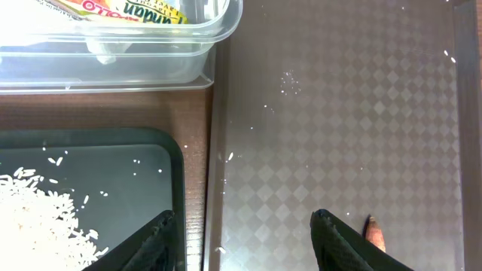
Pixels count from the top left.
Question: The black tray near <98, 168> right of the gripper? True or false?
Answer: false

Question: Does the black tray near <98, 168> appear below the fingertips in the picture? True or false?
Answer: false

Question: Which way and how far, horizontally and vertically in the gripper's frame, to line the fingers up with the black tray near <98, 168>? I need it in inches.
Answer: 4.5in left, then 1.4in down

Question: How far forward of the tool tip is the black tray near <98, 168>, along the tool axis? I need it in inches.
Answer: about 3.5in

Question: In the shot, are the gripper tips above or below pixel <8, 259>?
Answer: above

